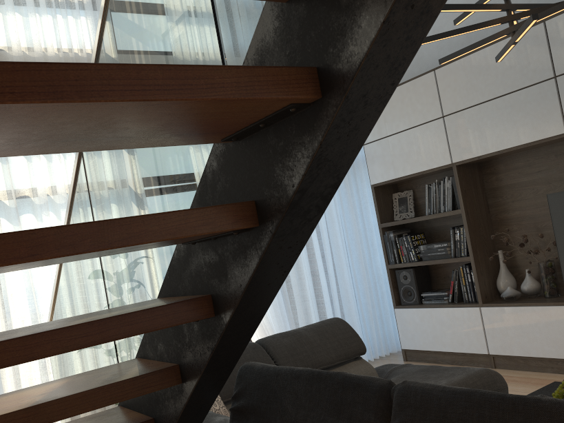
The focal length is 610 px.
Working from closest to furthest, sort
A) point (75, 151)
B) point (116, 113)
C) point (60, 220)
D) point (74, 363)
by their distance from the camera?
1. point (116, 113)
2. point (75, 151)
3. point (74, 363)
4. point (60, 220)

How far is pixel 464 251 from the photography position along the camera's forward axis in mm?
5034

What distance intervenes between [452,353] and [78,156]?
4020 millimetres

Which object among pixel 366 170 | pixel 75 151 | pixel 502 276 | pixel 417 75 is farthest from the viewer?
pixel 366 170

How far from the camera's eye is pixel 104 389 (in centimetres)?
145

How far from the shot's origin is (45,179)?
15.1 ft

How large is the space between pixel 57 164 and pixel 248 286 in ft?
12.1

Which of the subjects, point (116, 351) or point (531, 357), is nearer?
point (116, 351)

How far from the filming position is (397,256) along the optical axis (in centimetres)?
565

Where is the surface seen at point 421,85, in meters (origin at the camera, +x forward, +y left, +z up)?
(5.15, -1.17, 1.06)

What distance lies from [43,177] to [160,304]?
3.54 metres

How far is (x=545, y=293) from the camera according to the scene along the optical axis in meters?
4.63

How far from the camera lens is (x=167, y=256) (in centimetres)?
165

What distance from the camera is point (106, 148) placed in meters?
1.05

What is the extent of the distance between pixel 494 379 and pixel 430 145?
2346 millimetres

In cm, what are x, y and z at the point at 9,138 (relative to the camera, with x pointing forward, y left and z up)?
(87, 39, 10)

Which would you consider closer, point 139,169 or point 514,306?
point 139,169

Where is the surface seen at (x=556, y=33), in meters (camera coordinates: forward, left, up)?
(4.13, -1.85, 1.20)

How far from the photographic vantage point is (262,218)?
1.15 m

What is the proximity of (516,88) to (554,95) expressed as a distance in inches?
11.9

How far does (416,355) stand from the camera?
561 cm

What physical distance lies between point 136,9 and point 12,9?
137 inches

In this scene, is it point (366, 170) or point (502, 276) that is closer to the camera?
point (502, 276)
